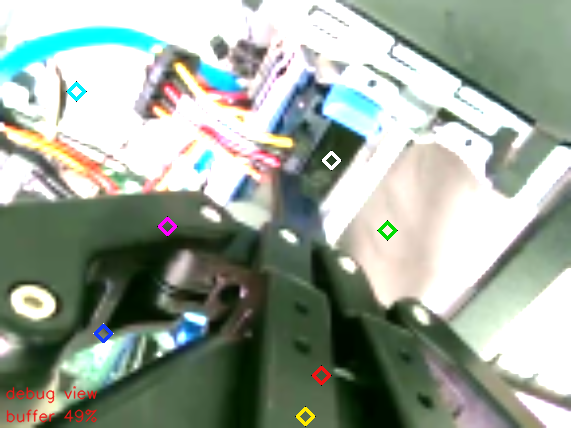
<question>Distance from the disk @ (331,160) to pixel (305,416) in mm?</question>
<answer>112 millimetres</answer>
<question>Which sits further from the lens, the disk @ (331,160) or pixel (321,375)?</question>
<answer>the disk @ (331,160)</answer>
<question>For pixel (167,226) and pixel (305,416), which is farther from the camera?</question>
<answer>pixel (167,226)</answer>
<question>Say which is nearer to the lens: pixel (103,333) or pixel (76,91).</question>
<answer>pixel (103,333)</answer>
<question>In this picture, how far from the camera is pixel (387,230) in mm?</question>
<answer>286 millimetres</answer>
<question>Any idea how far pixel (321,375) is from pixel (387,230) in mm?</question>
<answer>215 millimetres</answer>
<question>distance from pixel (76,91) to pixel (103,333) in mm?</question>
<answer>248 millimetres</answer>
